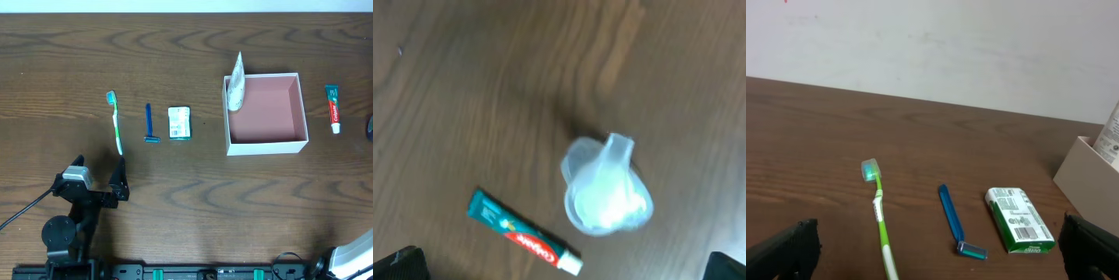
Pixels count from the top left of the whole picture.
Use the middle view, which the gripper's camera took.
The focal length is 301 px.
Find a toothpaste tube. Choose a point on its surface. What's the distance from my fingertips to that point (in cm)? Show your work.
Where the fingertips would meet: pixel (560, 274), depth ≈ 9.5 cm
Toothpaste tube: pixel (524, 234), depth ≈ 32.8 cm
Forward = object depth − fingertip depth = 32.8 − 9.5 = 23.3 cm
Right of the fingertips ≈ -4.0 cm
Down from the fingertips ≈ 4.1 cm
Distance = √(forward² + right² + down²) = √(23.3² + (-4.0)² + 4.1²) = 24.0 cm
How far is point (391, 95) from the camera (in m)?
0.370
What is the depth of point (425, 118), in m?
0.363
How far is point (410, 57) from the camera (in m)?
0.361
